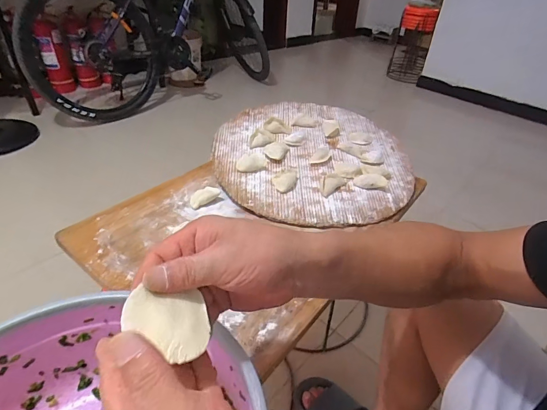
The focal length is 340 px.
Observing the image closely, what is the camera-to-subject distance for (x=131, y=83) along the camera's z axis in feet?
7.134

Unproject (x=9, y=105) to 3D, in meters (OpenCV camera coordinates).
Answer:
(-1.392, -0.528, 1.912)

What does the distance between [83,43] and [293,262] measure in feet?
6.551

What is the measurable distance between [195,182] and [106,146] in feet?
4.617

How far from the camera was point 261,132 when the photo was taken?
737 mm

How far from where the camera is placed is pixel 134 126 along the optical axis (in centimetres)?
188.5

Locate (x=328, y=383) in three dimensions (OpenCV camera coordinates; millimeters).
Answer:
(132, 424, 822)

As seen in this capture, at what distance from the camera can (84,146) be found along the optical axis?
5.943ft

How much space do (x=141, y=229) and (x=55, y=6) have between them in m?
2.122

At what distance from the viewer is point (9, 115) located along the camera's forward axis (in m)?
1.881

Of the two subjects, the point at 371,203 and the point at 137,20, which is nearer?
the point at 371,203

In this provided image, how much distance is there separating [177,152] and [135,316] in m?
1.926

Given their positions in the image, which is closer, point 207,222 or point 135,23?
point 207,222

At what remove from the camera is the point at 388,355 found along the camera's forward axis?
0.581 metres

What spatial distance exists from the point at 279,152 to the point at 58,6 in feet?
6.836

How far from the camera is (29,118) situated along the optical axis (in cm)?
192.0

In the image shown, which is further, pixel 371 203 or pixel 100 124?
pixel 100 124

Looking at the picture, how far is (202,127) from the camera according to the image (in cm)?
208.1

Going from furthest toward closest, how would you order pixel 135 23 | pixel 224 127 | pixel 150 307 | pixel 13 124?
pixel 135 23 → pixel 13 124 → pixel 224 127 → pixel 150 307

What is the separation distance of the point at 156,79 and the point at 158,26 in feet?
1.093

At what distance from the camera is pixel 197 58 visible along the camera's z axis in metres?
2.385

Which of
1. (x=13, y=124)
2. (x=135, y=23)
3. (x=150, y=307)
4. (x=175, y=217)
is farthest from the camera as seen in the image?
(x=135, y=23)

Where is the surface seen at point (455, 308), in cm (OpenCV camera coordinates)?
(25.4, 14.4, 46.5)
